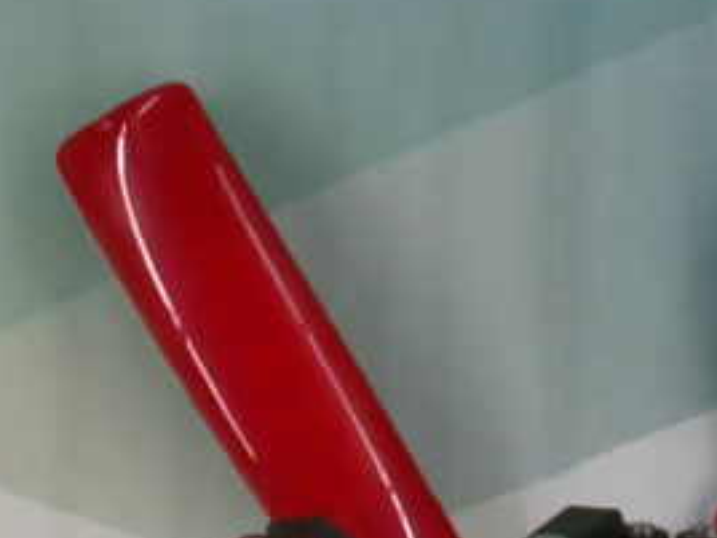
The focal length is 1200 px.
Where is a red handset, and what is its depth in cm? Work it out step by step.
Pixel: (207, 271)
Endpoints: (189, 392), (324, 311)
Apparent span = √((324 − 189)² + (392 − 311)²) = 157 px
Real span ≈ 4.8 cm
Distance = focal length × real span / apparent span = 1200 × 4.8 / 157 = 36.7 cm
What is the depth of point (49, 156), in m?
0.391
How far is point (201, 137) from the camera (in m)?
0.369
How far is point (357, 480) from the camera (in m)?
0.375
